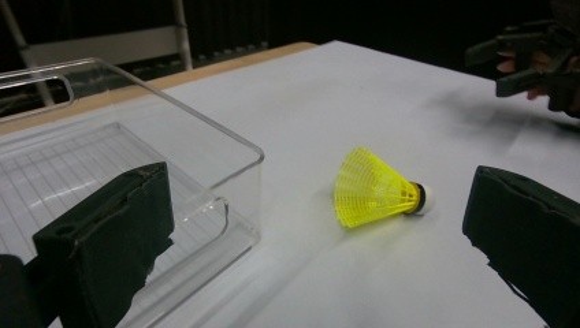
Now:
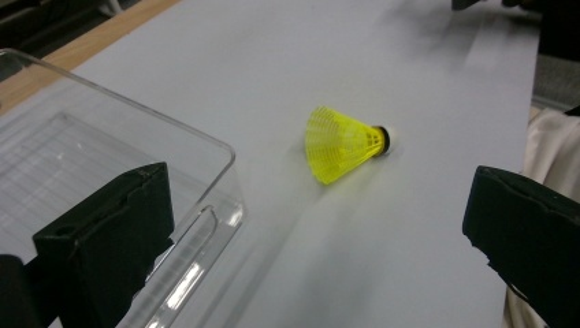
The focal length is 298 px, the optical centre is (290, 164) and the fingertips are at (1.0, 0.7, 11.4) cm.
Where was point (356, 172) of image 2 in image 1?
[385, 226]
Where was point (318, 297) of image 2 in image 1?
out of view
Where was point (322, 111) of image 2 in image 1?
[357, 155]
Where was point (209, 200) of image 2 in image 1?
[225, 193]
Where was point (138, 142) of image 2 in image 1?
[174, 154]
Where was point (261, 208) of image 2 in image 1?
[276, 239]
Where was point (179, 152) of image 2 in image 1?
[210, 163]
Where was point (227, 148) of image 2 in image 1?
[257, 150]
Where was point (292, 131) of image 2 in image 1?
[322, 177]
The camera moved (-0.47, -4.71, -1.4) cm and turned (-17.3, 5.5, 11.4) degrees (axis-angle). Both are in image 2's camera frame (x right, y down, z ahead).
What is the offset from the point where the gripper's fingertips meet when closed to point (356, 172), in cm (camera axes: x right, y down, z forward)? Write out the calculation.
Same point in image 1: (385, 226)
Lens distortion: small
Without the rotation = (385, 226) rotated by (17.3, -5.5, -11.4) degrees = (355, 119)
Shift in y = 119 - 172 = -53 px
Pixels from centre = 119 - 164 = -45 px
Depth = (focal length * move down - pixels from centre * move ahead) / shift = (298 * (-4.71) - (-45) * (-1.4)) / (-53) = (-1403.58 - 63) / (-53) = -1466.58 / (-53) = 27.7 cm
Right of the camera = (x - centre x) * depth / focal length = (356 - 290) * 27.7 / 298 = 6.1 cm
Down from the camera = (y - centre y) * depth / focal length = (172 - 164) * 27.7 / 298 = 0.7 cm
From the fingertips = (right, down, depth) - fingertips = (6.1, 0.7, 27.7) - (1.0, 0.7, 11.4) = (5.1, 0.0, 16.3) cm
Between the fingers? no
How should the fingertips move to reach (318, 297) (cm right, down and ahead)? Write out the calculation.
Same point in image 1: out of view, so can't triangulate
Depth by eye ~ 20.9 cm
Right of the camera = (x - centre x) * depth / focal length = (318 - 290) * 20.9 / 298 = 2.0 cm
Down from the camera = (y - centre y) * depth / focal length = (297 - 164) * 20.9 / 298 = 9.3 cm
From the fingertips = (right, down, depth) - fingertips = (2.0, 9.3, 20.9) - (1.0, 0.7, 11.4) = (1.0, 8.6, 9.5) cm
Between the fingers? no
